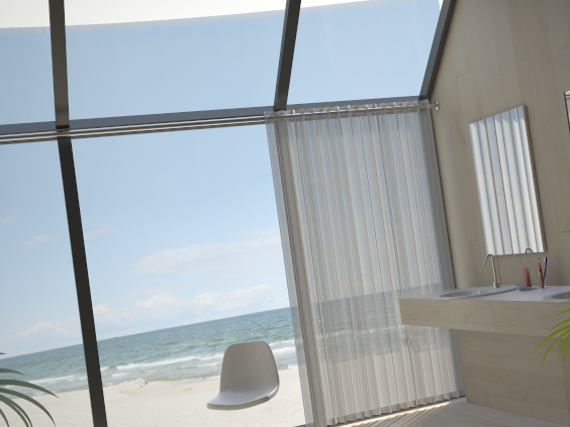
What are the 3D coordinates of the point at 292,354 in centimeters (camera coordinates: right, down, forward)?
(14, 252, 1604)

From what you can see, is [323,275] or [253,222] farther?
[253,222]

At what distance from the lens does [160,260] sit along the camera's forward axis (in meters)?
15.9

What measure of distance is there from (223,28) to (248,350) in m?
11.6

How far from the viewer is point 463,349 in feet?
19.6

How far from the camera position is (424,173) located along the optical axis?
613cm

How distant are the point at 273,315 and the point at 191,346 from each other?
1.52 meters

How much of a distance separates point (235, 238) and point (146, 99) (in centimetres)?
291

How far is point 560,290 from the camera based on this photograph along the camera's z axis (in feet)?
15.6

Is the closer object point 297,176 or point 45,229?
point 297,176

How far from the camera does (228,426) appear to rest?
625 inches

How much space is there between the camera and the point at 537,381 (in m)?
5.13

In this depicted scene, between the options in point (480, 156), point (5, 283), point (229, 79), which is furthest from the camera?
point (229, 79)

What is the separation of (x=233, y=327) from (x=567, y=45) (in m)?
11.9

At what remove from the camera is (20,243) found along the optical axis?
15.3m

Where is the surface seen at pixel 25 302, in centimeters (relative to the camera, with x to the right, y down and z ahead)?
(-425, 147, 1528)

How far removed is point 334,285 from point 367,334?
1.32ft

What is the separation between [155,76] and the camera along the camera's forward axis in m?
16.1

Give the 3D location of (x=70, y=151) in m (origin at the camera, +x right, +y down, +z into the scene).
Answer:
(-1.29, -0.37, 5.56)

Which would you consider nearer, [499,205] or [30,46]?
[499,205]

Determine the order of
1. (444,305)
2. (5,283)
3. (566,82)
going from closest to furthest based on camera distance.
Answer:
1. (566,82)
2. (444,305)
3. (5,283)

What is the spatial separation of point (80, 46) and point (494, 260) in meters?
11.7

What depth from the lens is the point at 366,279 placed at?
5959mm
